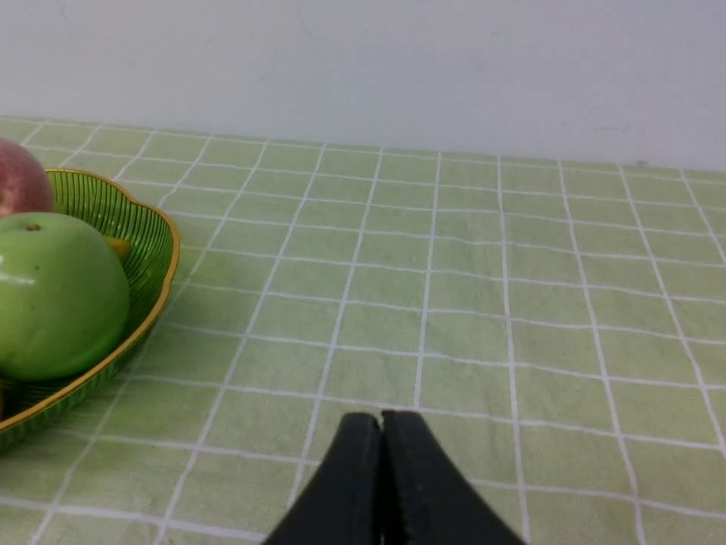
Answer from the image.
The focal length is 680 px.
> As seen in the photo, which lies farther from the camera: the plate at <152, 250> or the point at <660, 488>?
plate at <152, 250>
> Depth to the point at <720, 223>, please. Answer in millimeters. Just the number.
487
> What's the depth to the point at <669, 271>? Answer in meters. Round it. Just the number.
0.44
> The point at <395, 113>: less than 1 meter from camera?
Yes.
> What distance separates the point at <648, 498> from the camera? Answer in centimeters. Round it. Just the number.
30
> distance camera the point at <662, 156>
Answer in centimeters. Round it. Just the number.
55
